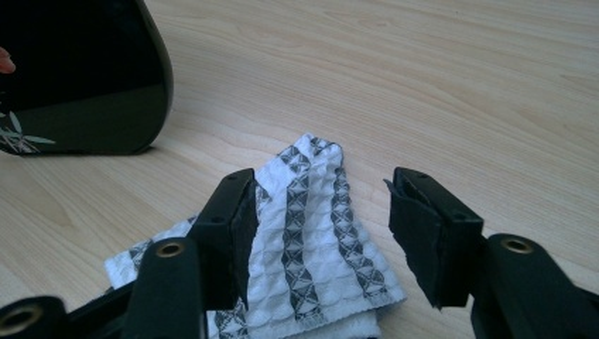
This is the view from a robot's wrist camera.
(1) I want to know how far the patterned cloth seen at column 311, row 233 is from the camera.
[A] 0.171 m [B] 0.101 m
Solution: [A] 0.171 m
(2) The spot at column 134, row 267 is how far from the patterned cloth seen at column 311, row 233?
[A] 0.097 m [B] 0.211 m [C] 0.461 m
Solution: [A] 0.097 m
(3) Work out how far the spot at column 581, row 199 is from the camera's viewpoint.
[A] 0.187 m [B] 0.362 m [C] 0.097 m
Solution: [A] 0.187 m
